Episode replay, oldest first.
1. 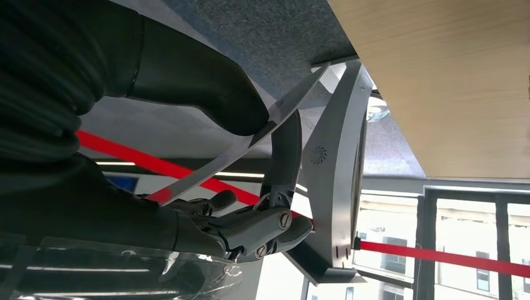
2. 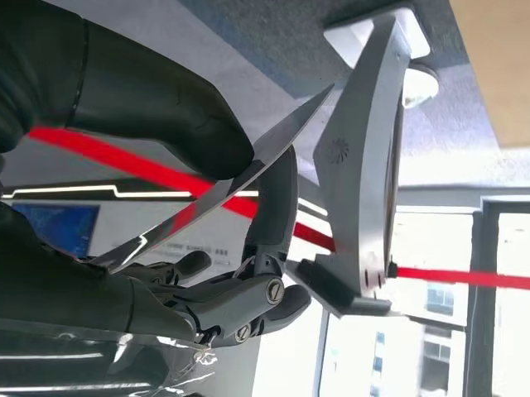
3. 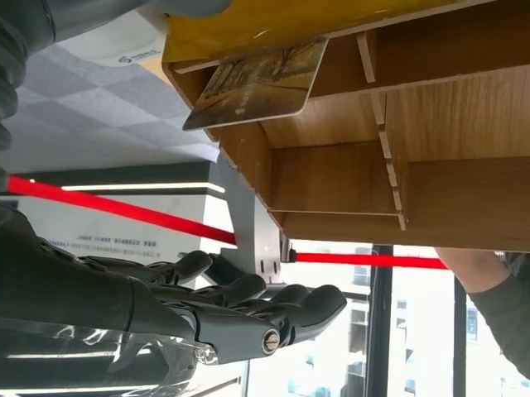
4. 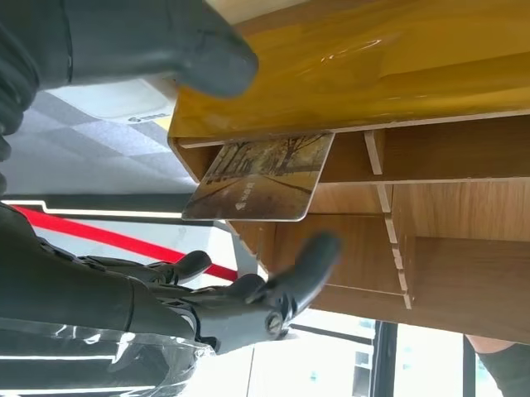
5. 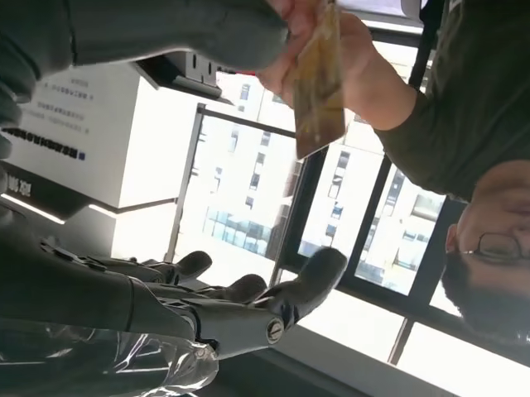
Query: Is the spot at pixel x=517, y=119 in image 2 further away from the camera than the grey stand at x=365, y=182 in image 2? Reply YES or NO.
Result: NO
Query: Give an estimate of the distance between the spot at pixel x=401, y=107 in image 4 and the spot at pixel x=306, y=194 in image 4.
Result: Taking depth into account, the spot at pixel x=401, y=107 in image 4 and the spot at pixel x=306, y=194 in image 4 are 4.7 centimeters apart.
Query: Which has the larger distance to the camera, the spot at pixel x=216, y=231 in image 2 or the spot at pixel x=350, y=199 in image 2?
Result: Between the spot at pixel x=216, y=231 in image 2 and the spot at pixel x=350, y=199 in image 2, the object deeper in the scene is the spot at pixel x=216, y=231 in image 2.
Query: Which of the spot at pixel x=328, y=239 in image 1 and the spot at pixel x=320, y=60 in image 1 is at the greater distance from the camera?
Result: Between the spot at pixel x=328, y=239 in image 1 and the spot at pixel x=320, y=60 in image 1, the object deeper in the scene is the spot at pixel x=320, y=60 in image 1.
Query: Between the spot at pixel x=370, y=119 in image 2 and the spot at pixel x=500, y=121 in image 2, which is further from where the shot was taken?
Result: Of the spot at pixel x=500, y=121 in image 2 and the spot at pixel x=370, y=119 in image 2, the one with the larger depth is the spot at pixel x=370, y=119 in image 2.
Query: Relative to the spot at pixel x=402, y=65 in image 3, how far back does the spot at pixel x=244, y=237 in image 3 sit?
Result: Subtracting the depth of the spot at pixel x=402, y=65 in image 3 from that of the spot at pixel x=244, y=237 in image 3 gives 118.9 centimeters.
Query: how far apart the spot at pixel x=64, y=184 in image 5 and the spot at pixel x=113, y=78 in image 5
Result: The distance of the spot at pixel x=64, y=184 in image 5 from the spot at pixel x=113, y=78 in image 5 is about 106.0 centimeters.
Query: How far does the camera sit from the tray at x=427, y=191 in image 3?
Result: Relative to the camera, the tray at x=427, y=191 in image 3 sits at a depth of 24.9 centimeters.
